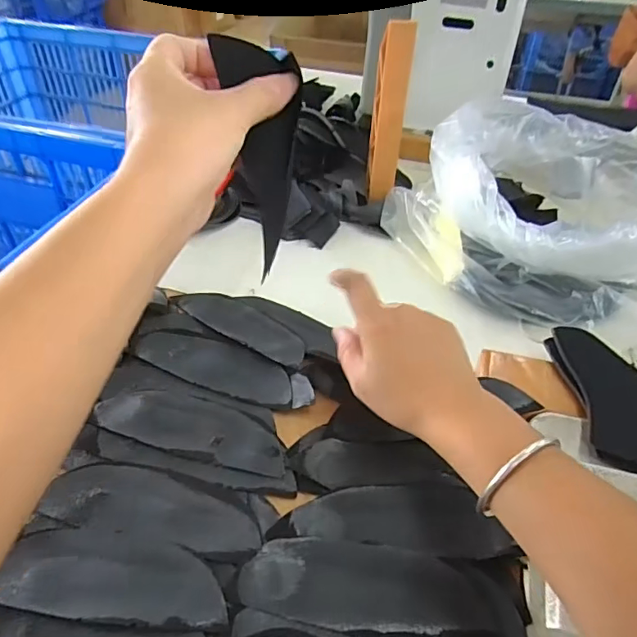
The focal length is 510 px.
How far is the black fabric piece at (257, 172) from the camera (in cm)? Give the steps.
Edge pixels: (210, 34), (265, 278)
Actual span ≈ 15.1 cm
Apparent span = sqrt((265 - 210)^2 + (278 - 34)^2) = 250 px
Distance = focal length * actual span / apparent span = 510 * 15.1 / 250 = 30.8 cm
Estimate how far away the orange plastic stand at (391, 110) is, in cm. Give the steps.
Edge pixels: (401, 20), (376, 200)
Actual span ≈ 18.9 cm
Apparent span = sqrt((401 - 376)^2 + (200 - 20)^2) = 182 px
Distance = focal length * actual span / apparent span = 510 * 18.9 / 182 = 53.0 cm
